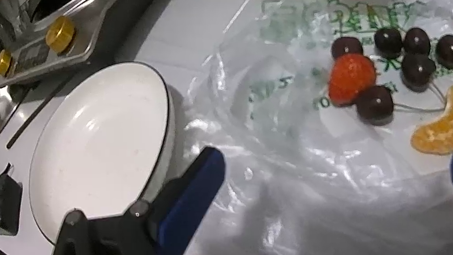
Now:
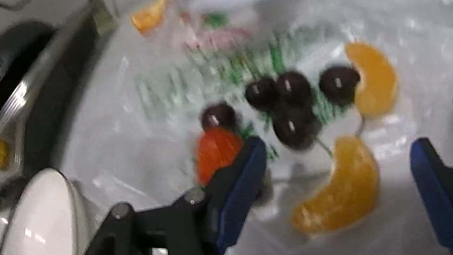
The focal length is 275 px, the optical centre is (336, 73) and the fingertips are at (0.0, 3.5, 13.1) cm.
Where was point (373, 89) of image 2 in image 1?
out of view
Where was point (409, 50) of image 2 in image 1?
out of view
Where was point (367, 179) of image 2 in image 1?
out of view
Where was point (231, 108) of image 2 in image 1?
[361, 46]
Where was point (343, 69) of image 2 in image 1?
out of view
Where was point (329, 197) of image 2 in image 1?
[452, 121]
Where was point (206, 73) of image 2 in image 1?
[326, 14]
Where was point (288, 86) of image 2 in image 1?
[416, 40]
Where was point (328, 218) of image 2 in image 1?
[451, 135]
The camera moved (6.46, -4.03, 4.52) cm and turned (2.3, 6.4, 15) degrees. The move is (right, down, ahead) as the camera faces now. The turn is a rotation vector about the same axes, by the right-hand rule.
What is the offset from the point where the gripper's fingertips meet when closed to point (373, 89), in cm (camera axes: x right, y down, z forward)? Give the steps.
Match in image 1: out of view, so can't triangulate
Depth ≈ 17.0 cm
Right of the camera = (x - centre x) × depth / focal length = (373 - 336) × 17.0 / 275 = 2.3 cm
Down from the camera = (y - centre y) × depth / focal length = (89 - 73) × 17.0 / 275 = 1.0 cm
Offset = (right, down, depth) - fingertips = (2.3, 1.0, 17.0) - (0.0, 3.5, 13.1) = (2.3, -2.5, 3.9) cm
Between the fingers? no
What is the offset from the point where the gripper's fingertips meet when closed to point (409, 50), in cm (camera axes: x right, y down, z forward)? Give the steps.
Match in image 1: out of view, so can't triangulate
Depth ≈ 19.6 cm
Right of the camera ≈ 5.4 cm
Down from the camera ≈ -1.7 cm
Offset = (right, down, depth) - fingertips = (5.4, -1.7, 19.6) - (0.0, 3.5, 13.1) = (5.4, -5.2, 6.5) cm
Between the fingers? no
